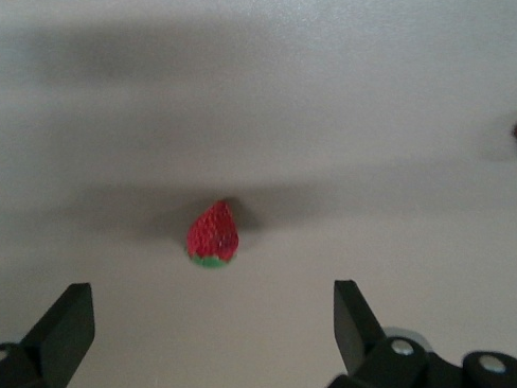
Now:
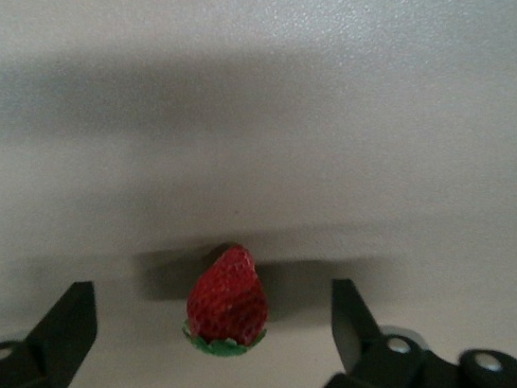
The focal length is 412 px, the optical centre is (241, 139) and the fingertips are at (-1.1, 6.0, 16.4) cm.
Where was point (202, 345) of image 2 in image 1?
[197, 260]
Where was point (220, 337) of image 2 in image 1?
[209, 254]
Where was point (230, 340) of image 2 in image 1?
[215, 256]
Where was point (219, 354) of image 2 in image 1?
[207, 266]
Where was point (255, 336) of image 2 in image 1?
[231, 255]
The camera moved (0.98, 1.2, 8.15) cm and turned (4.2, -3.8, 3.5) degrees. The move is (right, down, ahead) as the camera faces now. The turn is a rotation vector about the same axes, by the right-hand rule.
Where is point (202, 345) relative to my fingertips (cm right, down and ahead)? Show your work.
Match in image 1: (197, 260)
Lens distortion: small
With the camera's turn undone = (197, 260) rotated by (-4.2, 3.8, -3.5) degrees = (232, 295)
Shift in y = 295 - 345 = -50 px
Pixels from centre = 295 - 139 = 156 px
Depth = (focal length * move down - pixels from centre * move ahead) / shift = (412 * 1.2 - 156 * 8.15) / (-50) = (494.4 - 1271.4) / (-50) = -777 / (-50) = 15.5 cm
Right of the camera = (x - centre x) * depth / focal length = (202 - 241) * 15.5 / 412 = -1.5 cm
Down from the camera = (y - centre y) * depth / focal length = (345 - 139) * 15.5 / 412 = 7.8 cm
From the fingertips = (right, down, depth) - fingertips = (-1.5, 7.8, 15.5) - (-1.1, 6.0, 16.4) = (-0.4, 1.8, -0.9) cm
Between the fingers? maybe
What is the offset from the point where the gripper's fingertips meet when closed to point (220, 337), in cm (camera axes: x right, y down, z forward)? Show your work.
Match in image 1: (209, 254)
Lens distortion: small
With the camera's turn undone = (209, 254) rotated by (-4.2, 3.8, -3.5) degrees = (244, 288)
Shift in y = 288 - 337 = -49 px
Pixels from centre = 288 - 139 = 149 px
Depth = (focal length * move down - pixels from centre * move ahead) / shift = (412 * 1.2 - 149 * 8.15) / (-49) = (494.4 - 1214.35) / (-49) = -719.95 / (-49) = 14.7 cm
Right of the camera = (x - centre x) * depth / focal length = (220 - 241) * 14.7 / 412 = -0.7 cm
Down from the camera = (y - centre y) * depth / focal length = (337 - 139) * 14.7 / 412 = 7.1 cm
From the fingertips = (right, down, depth) - fingertips = (-0.7, 7.1, 14.7) - (-1.1, 6.0, 16.4) = (0.4, 1.1, -1.7) cm
Between the fingers? yes
